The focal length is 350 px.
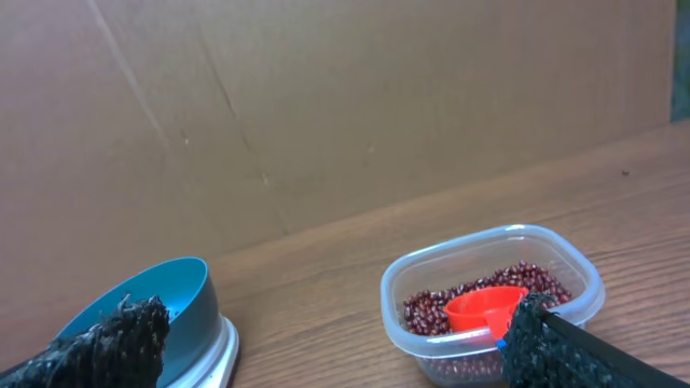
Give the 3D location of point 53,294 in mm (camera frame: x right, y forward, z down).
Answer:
(-610, 732, 217)

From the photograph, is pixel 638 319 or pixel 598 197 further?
pixel 598 197

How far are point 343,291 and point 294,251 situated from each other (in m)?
0.164

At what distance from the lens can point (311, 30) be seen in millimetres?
517

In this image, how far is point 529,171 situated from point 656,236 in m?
0.224

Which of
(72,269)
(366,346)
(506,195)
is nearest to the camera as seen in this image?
(366,346)

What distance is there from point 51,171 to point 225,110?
0.351m

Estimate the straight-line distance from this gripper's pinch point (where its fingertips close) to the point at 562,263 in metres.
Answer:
0.260

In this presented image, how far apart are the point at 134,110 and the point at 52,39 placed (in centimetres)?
15.0

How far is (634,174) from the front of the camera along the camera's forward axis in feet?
1.509

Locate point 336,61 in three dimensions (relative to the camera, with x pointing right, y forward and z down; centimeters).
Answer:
(-0.8, 53.3, -19.9)

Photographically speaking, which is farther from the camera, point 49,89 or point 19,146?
point 19,146

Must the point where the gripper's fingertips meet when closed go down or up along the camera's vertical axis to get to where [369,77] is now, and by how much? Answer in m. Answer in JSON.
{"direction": "up", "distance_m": 0.213}

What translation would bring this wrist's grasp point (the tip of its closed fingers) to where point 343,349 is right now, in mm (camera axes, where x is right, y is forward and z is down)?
(2, 262, 126)

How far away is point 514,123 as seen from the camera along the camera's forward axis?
0.559m

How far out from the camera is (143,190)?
62.9 centimetres

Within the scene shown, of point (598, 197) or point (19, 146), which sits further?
point (19, 146)

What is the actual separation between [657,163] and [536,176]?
0.471 feet

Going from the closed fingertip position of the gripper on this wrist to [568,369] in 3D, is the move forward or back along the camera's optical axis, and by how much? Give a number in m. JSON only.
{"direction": "back", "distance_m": 0.021}

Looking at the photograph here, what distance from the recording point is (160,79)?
21.75 inches

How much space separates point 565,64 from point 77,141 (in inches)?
31.66

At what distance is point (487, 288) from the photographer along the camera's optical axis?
0.306 metres

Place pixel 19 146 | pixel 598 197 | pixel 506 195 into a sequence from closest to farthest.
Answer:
pixel 598 197 → pixel 506 195 → pixel 19 146

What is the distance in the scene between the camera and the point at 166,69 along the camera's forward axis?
0.546 meters

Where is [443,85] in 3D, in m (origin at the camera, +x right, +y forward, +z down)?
(0.157, 0.541, -0.165)

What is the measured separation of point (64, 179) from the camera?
0.627 meters

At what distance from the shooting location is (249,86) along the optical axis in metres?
0.552
